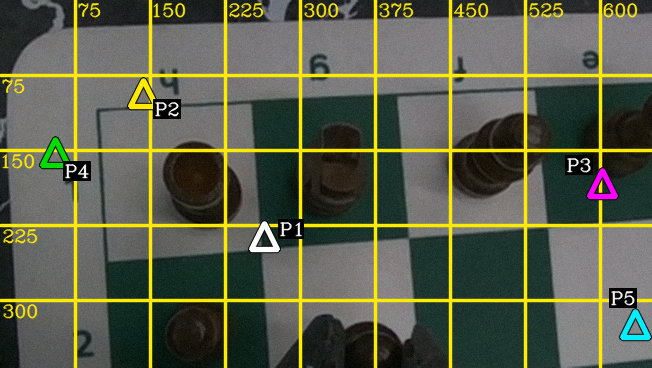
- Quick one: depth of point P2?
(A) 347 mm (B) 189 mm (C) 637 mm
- B
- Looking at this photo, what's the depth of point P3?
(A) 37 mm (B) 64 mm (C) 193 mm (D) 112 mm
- C
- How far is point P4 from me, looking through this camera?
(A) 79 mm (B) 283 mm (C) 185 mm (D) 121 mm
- C
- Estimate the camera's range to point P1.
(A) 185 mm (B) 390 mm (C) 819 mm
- A
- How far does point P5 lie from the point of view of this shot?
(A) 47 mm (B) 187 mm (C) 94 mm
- B
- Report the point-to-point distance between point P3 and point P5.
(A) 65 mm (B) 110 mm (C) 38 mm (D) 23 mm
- C
